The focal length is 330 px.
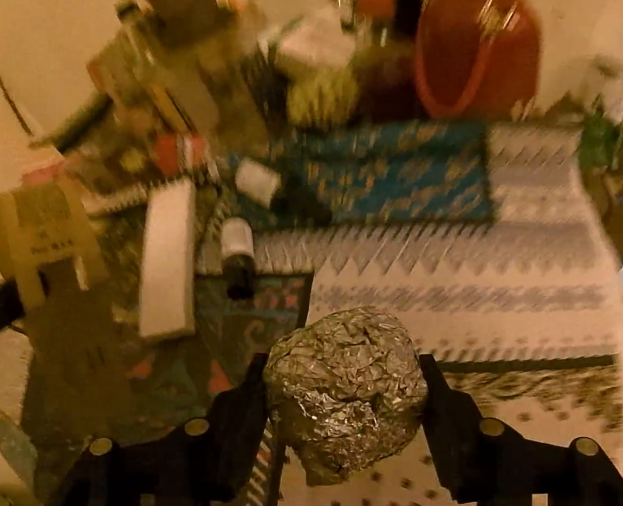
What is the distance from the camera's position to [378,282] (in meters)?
0.233

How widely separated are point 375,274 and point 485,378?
0.349 ft

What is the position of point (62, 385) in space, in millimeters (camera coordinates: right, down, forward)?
(-297, 144, 287)

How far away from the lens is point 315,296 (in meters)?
0.243

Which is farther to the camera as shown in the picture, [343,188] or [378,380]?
[343,188]

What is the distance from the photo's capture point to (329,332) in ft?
0.323

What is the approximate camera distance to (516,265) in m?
0.205

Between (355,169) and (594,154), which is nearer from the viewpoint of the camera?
(355,169)

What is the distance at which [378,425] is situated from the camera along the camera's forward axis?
0.269 ft

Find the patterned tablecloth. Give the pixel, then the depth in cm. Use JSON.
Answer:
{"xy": [458, 297], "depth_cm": 20.7}

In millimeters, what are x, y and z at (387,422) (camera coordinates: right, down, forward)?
(21, 47, 83)

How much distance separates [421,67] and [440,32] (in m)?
0.044

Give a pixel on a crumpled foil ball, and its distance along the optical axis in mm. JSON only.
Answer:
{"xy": [344, 389], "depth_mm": 84}

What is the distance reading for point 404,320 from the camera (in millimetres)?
211

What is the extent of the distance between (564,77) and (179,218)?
68.3cm

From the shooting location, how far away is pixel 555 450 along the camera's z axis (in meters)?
0.054

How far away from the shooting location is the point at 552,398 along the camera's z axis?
0.148 meters

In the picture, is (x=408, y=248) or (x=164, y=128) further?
(x=164, y=128)

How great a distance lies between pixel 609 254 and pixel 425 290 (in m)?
0.156
